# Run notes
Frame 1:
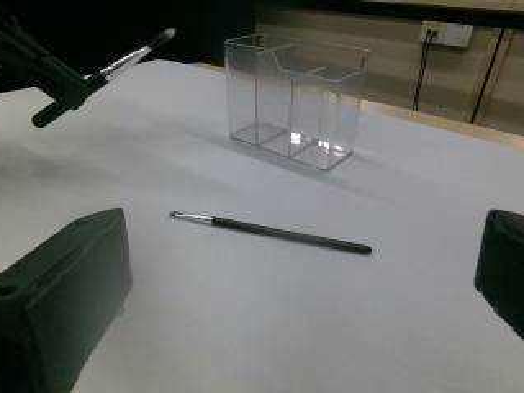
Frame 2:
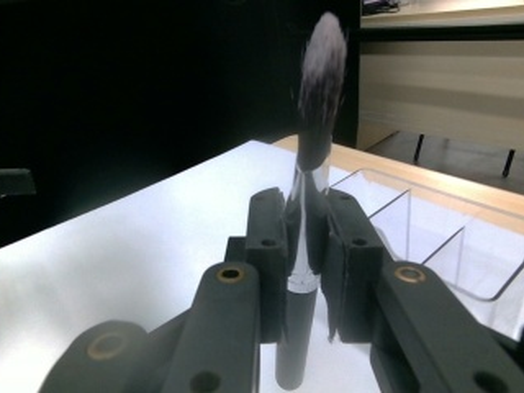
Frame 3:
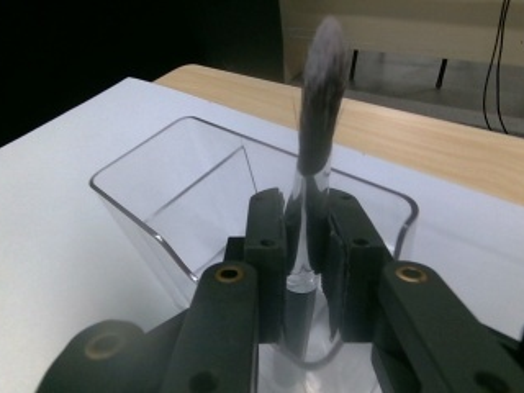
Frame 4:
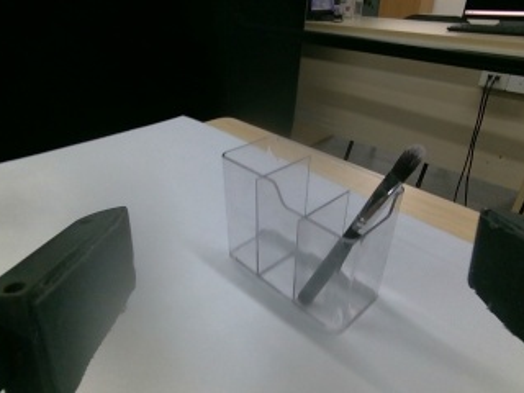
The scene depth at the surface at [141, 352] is 24.3 centimetres.
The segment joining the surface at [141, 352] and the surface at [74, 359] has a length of 20.2 centimetres.
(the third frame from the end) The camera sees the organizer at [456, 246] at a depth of 22.9 centimetres.
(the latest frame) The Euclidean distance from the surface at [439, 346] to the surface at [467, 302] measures 5.6 centimetres.
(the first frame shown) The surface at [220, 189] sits 30.7 centimetres from the camera.
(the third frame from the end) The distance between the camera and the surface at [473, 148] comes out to 185.5 centimetres.
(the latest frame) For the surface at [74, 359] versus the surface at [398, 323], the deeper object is the surface at [398, 323].
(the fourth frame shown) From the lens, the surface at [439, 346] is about 24.4 centimetres away.
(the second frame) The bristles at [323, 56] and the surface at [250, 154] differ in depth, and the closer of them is the bristles at [323, 56].
